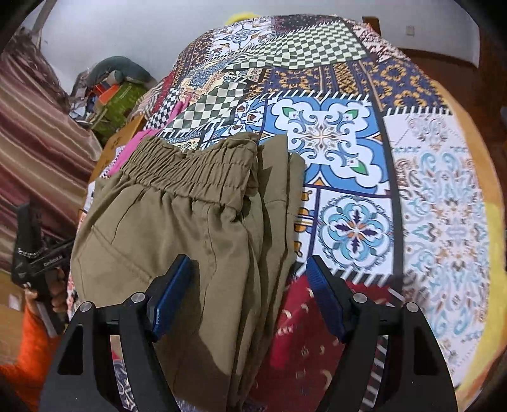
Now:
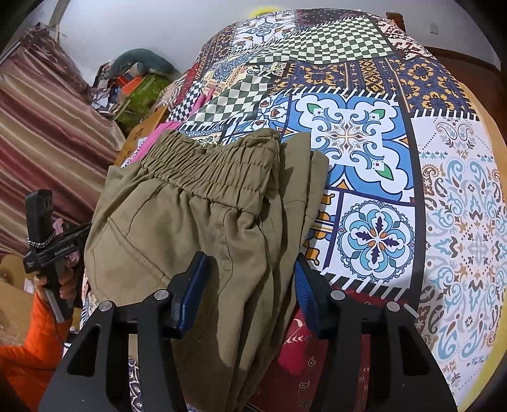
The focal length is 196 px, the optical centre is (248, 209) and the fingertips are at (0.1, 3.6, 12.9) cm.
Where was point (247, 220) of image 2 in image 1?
[230, 215]
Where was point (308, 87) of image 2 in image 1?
[283, 91]
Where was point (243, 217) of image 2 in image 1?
[226, 212]
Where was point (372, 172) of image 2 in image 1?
[347, 169]
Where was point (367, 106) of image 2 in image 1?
[340, 107]
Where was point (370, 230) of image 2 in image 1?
[348, 222]
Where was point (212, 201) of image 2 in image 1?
[194, 199]
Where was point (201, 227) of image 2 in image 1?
[184, 224]
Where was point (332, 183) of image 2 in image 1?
[309, 181]
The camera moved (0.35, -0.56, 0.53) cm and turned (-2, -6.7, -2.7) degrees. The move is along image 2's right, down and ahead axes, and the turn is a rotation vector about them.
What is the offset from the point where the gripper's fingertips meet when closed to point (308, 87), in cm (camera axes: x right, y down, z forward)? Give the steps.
Match in image 1: (283, 91)
Lens distortion: too large to triangulate
Estimated depth ≈ 20.3 cm
Right of the camera ≈ 7.6 cm
Down from the camera ≈ -15.4 cm
Offset = (right, down, depth) - fingertips = (7.6, -15.4, 20.3) - (0.1, 3.6, 12.9) = (7.5, -19.0, 7.4) cm
Between the fingers? no
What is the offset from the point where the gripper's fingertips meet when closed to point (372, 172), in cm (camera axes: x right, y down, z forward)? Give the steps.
Match in image 1: (347, 169)
Lens distortion: too large to triangulate
Estimated depth ≈ 14.0 cm
Right of the camera ≈ 10.5 cm
Down from the camera ≈ -3.2 cm
Offset = (right, down, depth) - fingertips = (10.5, -3.2, 14.0) - (0.1, 3.6, 12.9) = (10.4, -6.8, 1.1) cm
Between the fingers? no
